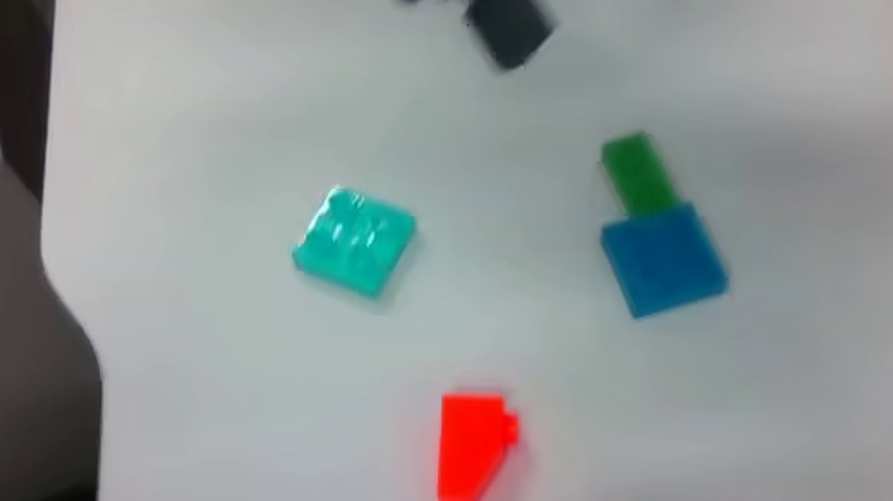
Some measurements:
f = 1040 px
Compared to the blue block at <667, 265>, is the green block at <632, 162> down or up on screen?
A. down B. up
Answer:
B
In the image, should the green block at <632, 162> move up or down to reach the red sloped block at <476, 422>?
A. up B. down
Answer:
B
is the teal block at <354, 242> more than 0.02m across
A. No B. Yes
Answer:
B
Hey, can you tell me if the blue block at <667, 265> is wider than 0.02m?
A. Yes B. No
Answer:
A
